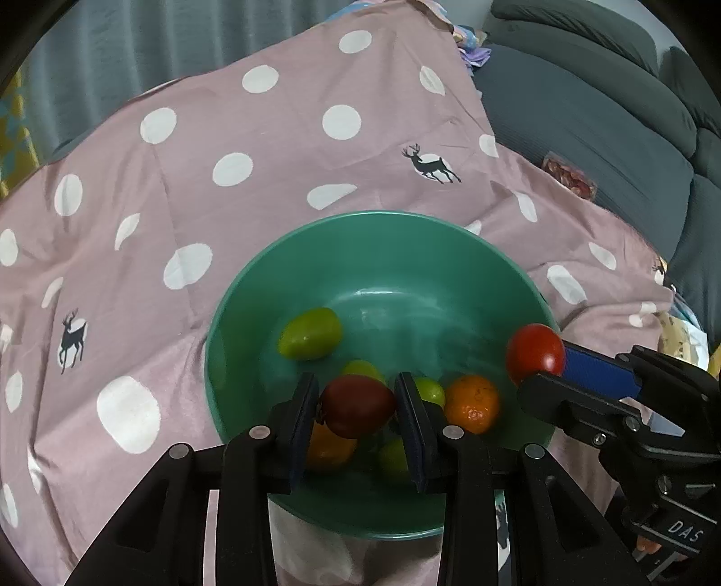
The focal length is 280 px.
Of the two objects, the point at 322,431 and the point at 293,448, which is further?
the point at 322,431

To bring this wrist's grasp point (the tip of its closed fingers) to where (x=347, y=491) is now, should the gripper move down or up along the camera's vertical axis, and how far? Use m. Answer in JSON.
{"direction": "down", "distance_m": 0.071}

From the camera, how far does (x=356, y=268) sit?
22.7cm

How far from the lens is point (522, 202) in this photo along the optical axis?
36.9cm

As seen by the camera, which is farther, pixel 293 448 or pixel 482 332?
pixel 482 332

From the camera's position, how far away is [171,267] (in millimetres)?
271

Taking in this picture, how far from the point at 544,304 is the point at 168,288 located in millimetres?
345

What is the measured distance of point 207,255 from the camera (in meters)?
0.283

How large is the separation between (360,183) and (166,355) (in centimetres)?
32.1

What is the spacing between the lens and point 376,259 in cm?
22.5

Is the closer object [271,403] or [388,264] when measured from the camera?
[271,403]

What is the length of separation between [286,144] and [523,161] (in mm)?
456

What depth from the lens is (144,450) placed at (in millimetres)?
158

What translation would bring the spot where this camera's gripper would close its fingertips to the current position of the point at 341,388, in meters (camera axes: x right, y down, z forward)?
(-0.006, -0.002, -0.022)

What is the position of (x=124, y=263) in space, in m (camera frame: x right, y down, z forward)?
(-0.317, -0.061, 0.275)

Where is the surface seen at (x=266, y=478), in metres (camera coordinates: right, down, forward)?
(-0.025, 0.047, 0.063)

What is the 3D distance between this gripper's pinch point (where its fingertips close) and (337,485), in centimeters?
7.1

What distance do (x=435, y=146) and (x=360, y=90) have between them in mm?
170

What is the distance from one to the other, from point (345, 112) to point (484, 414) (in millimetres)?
486

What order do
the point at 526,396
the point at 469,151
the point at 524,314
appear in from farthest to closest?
the point at 469,151 → the point at 524,314 → the point at 526,396

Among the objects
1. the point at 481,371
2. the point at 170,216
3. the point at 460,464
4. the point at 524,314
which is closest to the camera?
the point at 460,464

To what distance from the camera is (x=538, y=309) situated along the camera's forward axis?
152mm

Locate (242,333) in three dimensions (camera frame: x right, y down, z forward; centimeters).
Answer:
(-7.4, 1.6, 16.7)

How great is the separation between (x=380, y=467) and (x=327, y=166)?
40.7 centimetres

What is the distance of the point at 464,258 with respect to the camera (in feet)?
0.654

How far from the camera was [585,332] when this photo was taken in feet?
0.749

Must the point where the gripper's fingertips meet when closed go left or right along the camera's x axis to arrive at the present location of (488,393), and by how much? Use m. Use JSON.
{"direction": "right", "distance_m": 0.084}
